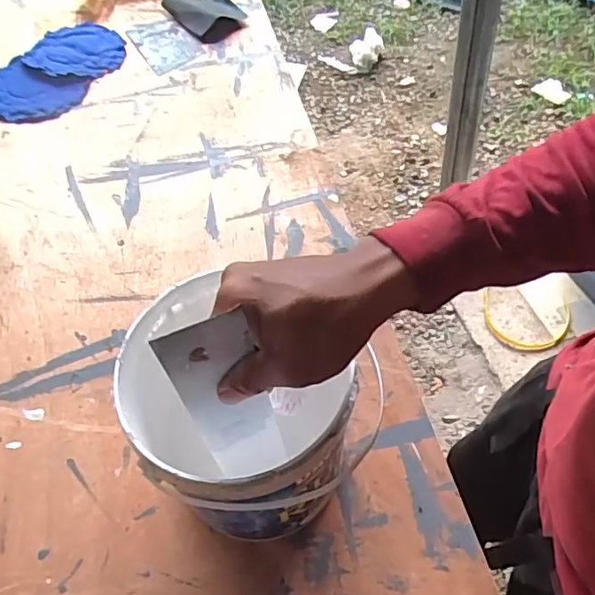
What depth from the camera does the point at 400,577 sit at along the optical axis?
0.479m

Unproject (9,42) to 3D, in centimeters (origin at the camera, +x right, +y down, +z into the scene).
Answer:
(-50.9, -45.1, 96.6)

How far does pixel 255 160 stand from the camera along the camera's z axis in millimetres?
791

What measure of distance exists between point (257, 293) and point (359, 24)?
243.1 centimetres

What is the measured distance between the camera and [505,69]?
2130mm

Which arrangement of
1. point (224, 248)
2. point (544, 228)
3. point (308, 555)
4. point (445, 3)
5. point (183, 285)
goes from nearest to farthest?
point (544, 228) → point (183, 285) → point (308, 555) → point (224, 248) → point (445, 3)

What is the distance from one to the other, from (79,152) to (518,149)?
160.3 centimetres

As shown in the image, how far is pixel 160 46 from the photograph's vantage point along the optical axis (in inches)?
37.65

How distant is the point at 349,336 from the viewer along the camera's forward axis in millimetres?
306

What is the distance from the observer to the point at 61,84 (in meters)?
0.878

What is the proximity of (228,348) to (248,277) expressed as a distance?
4.6 cm

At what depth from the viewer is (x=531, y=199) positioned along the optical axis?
313 mm

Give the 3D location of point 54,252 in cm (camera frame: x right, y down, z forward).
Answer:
(-31.8, -5.9, 70.9)

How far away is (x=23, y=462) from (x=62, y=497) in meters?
0.061

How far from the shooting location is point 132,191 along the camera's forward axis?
0.763 m

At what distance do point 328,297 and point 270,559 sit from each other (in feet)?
1.032

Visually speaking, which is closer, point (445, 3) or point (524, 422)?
point (524, 422)

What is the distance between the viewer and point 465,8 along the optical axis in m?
1.038

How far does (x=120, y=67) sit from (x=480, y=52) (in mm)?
690

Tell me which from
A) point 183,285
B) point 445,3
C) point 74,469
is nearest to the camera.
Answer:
point 183,285

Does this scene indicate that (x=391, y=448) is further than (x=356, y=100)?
No

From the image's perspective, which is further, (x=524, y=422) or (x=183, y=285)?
(x=524, y=422)

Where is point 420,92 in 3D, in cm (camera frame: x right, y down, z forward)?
(47.4, -78.7, 210.1)
